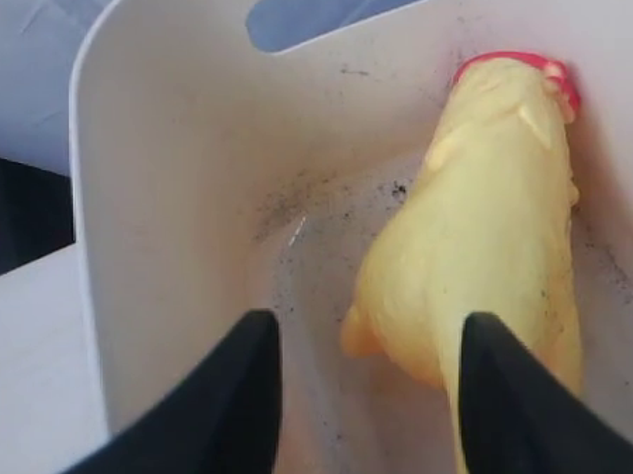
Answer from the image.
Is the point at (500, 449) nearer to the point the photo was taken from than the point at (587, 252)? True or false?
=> true
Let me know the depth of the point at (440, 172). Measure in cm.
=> about 22.9 centimetres
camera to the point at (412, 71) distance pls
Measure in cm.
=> about 27.6 centimetres
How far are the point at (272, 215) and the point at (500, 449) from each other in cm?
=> about 22.5 centimetres
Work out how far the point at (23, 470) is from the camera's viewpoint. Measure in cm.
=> about 29.5 centimetres
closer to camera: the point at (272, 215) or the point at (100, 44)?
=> the point at (100, 44)
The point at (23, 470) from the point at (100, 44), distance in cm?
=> about 18.4 centimetres
